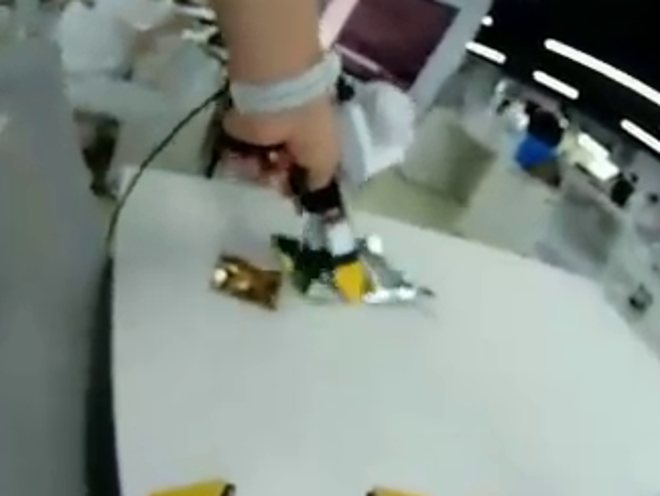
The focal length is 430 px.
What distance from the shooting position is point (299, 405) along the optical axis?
29.3 cm

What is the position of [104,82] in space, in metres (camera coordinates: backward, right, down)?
(-1.426, -0.857, -0.670)

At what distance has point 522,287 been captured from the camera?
72.6 cm

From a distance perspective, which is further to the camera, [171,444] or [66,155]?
[66,155]

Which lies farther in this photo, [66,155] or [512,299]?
[512,299]

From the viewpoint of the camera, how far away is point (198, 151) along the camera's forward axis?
1796 mm

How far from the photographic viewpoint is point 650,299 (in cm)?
187.5

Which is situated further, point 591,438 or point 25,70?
point 591,438

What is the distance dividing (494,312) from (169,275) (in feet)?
1.442

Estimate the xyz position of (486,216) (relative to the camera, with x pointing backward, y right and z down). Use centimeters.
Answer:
(-288.5, 109.7, -23.5)

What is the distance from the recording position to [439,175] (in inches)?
142.26

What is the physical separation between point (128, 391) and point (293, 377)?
0.408 ft

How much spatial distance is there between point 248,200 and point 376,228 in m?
0.198

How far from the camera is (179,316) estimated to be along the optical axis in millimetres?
315

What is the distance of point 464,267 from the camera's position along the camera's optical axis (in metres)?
0.661

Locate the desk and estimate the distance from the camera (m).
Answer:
(435, 395), 0.366 m

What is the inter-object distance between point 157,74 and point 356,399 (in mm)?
1628

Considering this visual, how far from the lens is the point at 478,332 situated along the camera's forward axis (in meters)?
0.507
